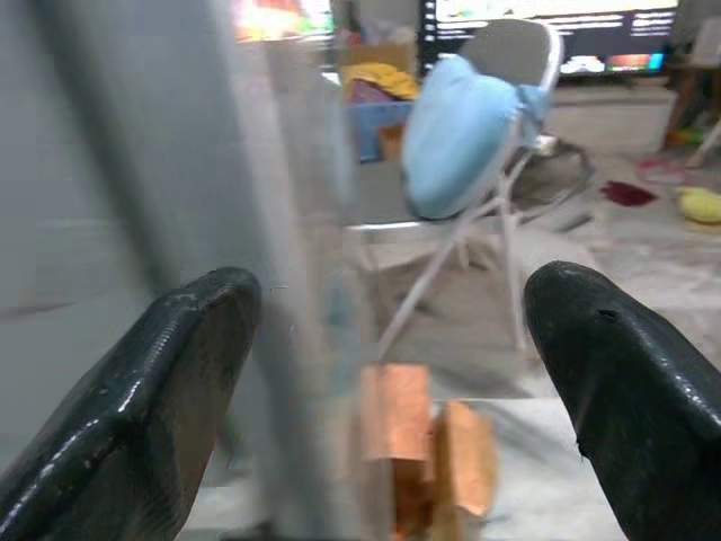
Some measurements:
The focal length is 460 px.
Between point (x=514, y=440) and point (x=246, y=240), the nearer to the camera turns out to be point (x=246, y=240).
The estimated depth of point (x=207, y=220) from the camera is 10.8 centimeters.
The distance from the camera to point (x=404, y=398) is 84.8 centimeters.
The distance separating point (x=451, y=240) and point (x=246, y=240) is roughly 86.9 centimeters.
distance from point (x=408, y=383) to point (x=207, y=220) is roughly 80.7 centimeters
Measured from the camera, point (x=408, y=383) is 87.2 centimeters away.
